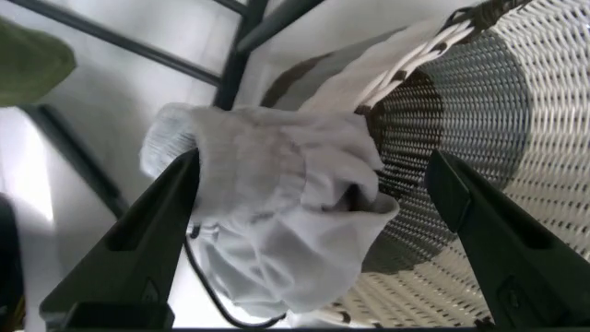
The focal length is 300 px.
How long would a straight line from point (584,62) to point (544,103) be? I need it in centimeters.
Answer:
Approx. 9 cm.
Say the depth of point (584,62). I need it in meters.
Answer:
Approx. 0.37 m.
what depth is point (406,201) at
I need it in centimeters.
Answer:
Approx. 60 cm.
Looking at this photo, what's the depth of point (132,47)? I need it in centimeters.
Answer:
Approx. 52 cm.
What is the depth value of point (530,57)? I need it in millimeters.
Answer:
Approx. 400 mm.
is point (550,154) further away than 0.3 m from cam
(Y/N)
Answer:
Y.
